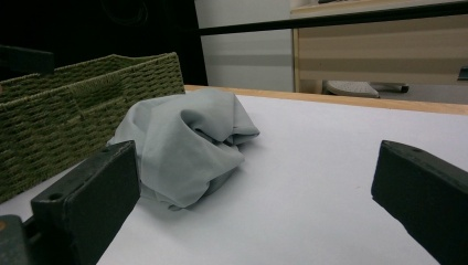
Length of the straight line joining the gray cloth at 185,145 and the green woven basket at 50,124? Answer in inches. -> 9.7
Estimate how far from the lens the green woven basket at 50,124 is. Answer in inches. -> 13.9
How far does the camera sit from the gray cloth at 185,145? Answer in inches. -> 9.8
